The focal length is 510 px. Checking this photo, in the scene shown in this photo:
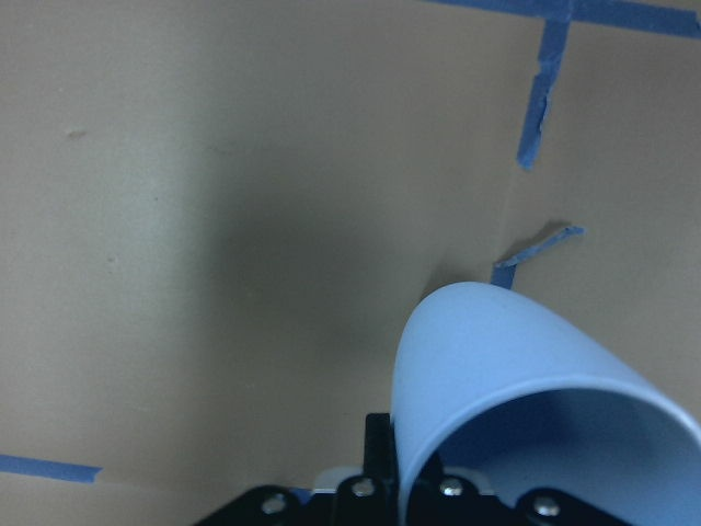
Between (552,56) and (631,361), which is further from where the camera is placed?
(631,361)

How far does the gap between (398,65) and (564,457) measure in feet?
0.52

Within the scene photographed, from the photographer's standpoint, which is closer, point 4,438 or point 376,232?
point 376,232

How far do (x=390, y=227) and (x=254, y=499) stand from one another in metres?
0.14

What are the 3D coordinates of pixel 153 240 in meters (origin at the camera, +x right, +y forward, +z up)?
(-0.088, 0.225, 0.011)

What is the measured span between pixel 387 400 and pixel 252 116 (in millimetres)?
143

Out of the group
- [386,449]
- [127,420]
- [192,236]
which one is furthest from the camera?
[127,420]

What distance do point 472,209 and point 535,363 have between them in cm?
10.4

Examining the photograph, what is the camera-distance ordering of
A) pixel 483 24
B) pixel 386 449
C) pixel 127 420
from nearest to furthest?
pixel 386 449 → pixel 483 24 → pixel 127 420

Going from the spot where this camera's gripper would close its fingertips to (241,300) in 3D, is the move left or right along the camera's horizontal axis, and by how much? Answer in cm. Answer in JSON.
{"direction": "left", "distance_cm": 6.3}

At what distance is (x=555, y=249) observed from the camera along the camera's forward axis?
0.22 m

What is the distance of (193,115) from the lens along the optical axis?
21.2cm

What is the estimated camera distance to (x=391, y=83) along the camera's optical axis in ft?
0.68

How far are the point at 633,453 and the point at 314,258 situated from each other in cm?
13.9

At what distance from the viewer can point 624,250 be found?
0.734ft

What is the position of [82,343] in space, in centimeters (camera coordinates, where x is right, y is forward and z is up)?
(-12.7, 23.7, -3.7)

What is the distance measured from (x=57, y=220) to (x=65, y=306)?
0.130ft

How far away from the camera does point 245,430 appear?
0.25m

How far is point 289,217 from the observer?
8.74 inches

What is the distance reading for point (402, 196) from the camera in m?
0.22

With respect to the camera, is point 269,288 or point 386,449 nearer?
point 386,449

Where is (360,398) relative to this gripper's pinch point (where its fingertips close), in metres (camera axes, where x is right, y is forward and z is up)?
(-0.009, 0.082, -0.006)

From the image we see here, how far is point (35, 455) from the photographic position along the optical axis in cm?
25.2

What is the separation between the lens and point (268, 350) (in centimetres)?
23.7

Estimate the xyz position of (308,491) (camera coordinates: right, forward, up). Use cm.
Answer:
(-2.2, 25.2, -11.2)

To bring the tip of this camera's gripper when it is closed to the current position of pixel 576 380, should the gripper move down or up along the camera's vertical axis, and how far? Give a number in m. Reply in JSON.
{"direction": "up", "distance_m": 0.028}

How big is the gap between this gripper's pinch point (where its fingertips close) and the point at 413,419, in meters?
0.03
